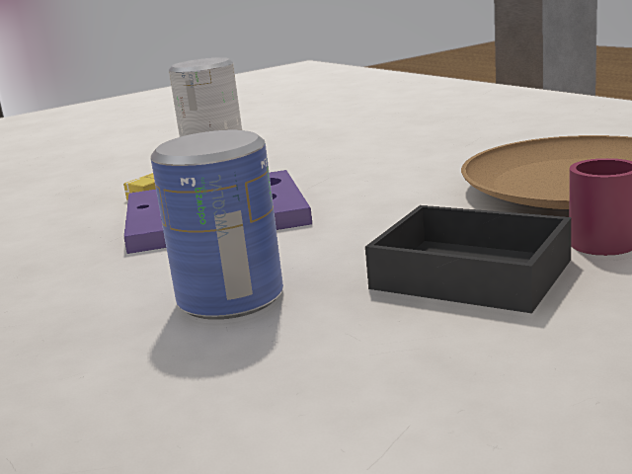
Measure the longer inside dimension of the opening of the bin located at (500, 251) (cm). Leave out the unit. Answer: 10.3
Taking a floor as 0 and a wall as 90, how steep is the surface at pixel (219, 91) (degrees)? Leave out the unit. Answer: 90
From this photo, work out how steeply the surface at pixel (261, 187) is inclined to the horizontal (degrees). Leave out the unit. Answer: 90
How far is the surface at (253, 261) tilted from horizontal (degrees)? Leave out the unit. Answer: 90
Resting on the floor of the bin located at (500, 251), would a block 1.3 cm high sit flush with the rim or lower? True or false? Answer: True.
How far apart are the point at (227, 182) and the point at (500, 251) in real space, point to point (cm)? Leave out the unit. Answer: 20.7
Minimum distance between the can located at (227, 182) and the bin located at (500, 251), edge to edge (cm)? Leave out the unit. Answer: 5.8
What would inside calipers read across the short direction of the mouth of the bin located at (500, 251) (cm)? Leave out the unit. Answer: 8.0
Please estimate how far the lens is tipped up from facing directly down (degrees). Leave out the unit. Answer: 70
